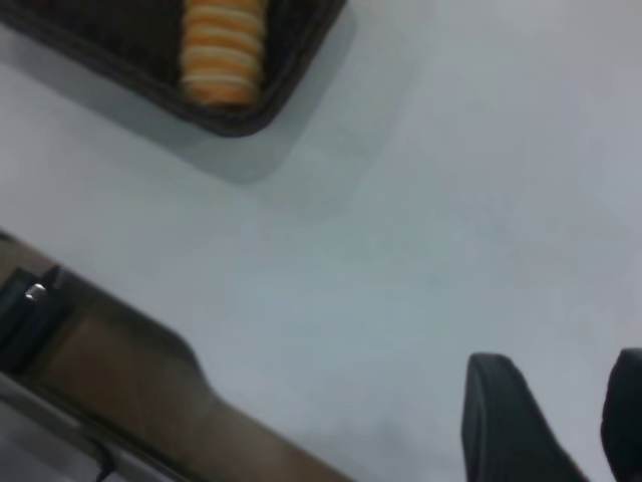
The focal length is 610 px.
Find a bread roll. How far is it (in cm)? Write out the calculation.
Pixel: (220, 50)
Opposite edges: (181, 50), (263, 56)
Span in pixels = √((263 − 181)² + (56 − 50)²) = 82 px
Actual span ≈ 6.1 cm
Depth = focal length × actual span / span in pixels = 610 × 6.1 / 82 = 45.4 cm
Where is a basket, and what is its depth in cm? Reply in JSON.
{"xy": [240, 110], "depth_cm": 40.7}
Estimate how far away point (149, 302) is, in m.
0.463
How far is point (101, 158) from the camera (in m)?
0.487
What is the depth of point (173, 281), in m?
0.468
